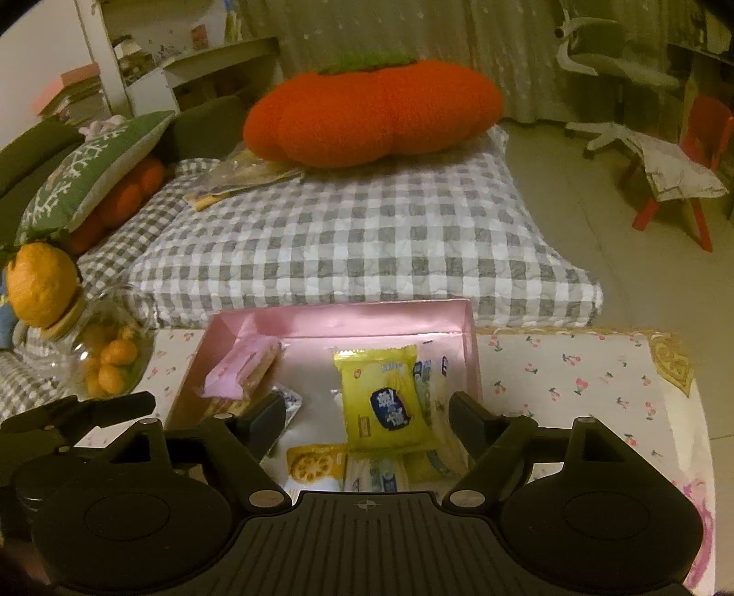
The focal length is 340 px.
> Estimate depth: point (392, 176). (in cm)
~40.3 centimetres
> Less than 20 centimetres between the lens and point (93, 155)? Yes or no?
No
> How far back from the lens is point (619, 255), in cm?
~79.2 centimetres
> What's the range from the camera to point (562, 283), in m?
~0.290 metres
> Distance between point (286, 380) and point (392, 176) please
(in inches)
~10.8 inches
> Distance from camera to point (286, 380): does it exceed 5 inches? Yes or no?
Yes
